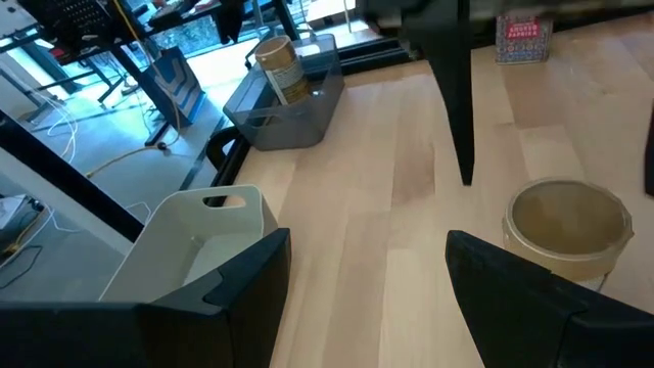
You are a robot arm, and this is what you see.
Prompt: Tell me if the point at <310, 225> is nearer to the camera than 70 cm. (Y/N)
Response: Y

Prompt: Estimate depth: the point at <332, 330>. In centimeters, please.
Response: approx. 29.8 cm

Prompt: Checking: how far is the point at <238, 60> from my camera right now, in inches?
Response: approx. 127.4 in

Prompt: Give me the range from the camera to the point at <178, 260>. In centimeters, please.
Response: approx. 39.0 cm

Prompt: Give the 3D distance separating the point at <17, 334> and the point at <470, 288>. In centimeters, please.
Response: approx. 9.1 cm

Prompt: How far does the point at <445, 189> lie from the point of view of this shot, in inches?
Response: approx. 14.2 in

